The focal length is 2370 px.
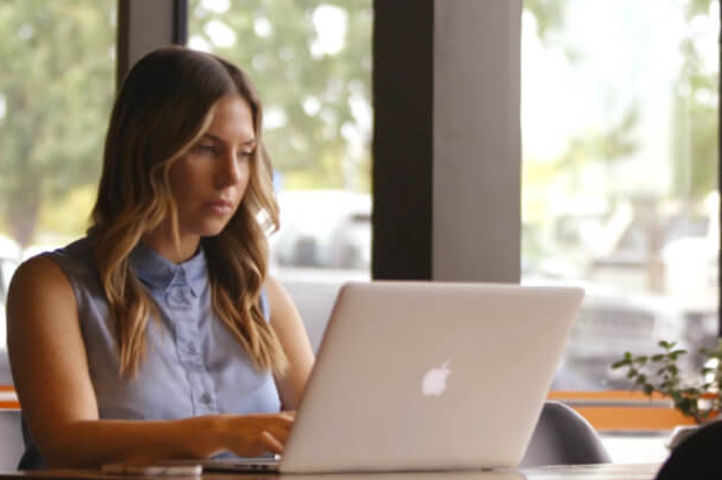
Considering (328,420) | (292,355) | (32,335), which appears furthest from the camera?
(292,355)

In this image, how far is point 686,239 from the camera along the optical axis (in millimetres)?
8563

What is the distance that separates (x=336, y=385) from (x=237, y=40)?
5.80 m

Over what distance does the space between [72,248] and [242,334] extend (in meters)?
0.39

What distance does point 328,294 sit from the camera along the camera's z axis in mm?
8508

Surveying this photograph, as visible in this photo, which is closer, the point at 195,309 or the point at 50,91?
the point at 195,309

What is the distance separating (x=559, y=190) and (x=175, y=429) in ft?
17.2

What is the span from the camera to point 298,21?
29.4ft

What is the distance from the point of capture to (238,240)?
4.81 m

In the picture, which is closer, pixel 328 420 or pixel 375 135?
pixel 328 420

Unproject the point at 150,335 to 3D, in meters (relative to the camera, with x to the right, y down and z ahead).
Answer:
(-0.39, 0.18, 4.39)

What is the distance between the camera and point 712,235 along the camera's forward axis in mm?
7754

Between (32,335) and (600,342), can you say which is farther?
(600,342)

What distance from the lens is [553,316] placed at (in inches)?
135

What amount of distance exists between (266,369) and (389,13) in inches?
44.7

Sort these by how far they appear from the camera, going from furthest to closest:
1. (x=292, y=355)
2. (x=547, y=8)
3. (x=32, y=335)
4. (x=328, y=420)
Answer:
1. (x=547, y=8)
2. (x=292, y=355)
3. (x=32, y=335)
4. (x=328, y=420)

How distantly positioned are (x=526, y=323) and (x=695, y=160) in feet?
16.8

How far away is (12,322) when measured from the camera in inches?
165

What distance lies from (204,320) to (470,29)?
1102mm

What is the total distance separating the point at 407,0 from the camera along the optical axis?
533 cm

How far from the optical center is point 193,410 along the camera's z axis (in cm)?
436

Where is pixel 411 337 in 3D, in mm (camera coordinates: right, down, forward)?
(68, 131, 3176)

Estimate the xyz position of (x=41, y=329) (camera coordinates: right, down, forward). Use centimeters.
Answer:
(-55, 16, 409)
